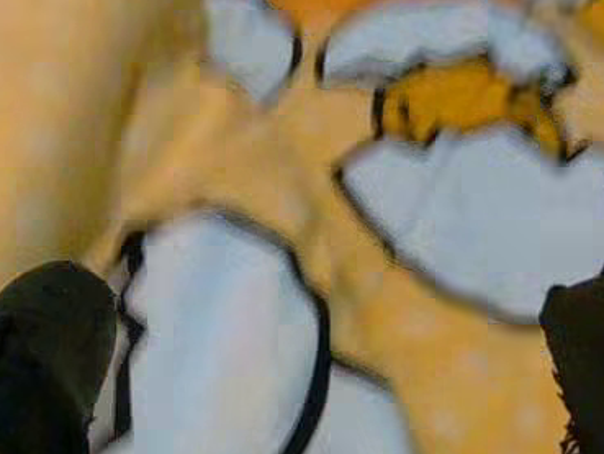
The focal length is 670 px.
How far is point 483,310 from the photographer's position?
257 millimetres

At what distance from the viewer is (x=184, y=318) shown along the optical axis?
19.4 centimetres

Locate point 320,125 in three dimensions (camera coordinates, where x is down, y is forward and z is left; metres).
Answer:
(-0.050, 0.332, -0.009)

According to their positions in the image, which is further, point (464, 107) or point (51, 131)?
point (464, 107)

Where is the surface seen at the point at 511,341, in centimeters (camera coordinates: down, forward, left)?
(4.3, 24.8, -7.8)

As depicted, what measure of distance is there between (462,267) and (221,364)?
0.124 meters

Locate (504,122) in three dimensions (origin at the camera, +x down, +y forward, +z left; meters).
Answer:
(-0.052, 0.337, -0.102)

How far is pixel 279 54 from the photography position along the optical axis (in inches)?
14.99

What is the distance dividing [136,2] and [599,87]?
0.244 m

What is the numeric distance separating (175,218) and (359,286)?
8.4 cm

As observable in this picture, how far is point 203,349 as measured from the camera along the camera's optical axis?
18.9cm

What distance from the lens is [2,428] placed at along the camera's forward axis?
0.064 m

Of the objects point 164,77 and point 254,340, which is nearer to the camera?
point 254,340

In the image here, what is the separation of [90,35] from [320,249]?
12.5cm

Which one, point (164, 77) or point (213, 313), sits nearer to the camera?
point (213, 313)

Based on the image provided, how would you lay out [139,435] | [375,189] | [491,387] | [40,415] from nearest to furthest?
[40,415] → [139,435] → [491,387] → [375,189]

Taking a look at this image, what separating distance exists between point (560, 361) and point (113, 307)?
7.0 cm

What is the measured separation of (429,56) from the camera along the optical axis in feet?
1.236

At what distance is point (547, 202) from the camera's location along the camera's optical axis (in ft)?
0.984

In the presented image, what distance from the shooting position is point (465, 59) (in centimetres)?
37.4

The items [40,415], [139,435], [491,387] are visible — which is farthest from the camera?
[491,387]

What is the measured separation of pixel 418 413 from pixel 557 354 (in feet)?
0.426

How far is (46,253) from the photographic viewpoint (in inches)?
8.24
